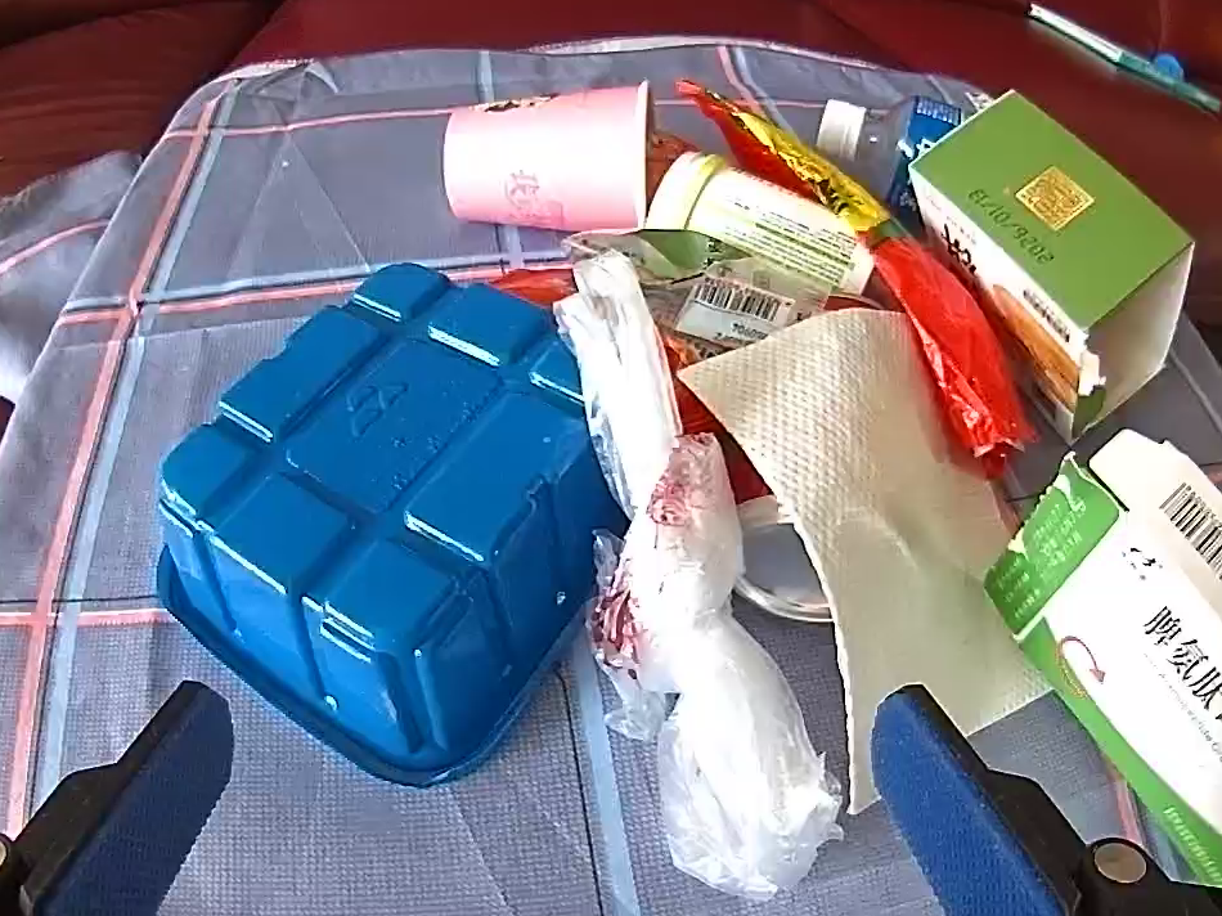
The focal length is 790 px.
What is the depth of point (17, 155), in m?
0.467
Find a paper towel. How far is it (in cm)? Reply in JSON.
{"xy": [831, 403], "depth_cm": 19.9}
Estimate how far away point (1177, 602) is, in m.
0.151
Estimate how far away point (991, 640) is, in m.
0.214
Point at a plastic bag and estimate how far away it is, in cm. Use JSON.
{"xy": [746, 798], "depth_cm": 16.1}
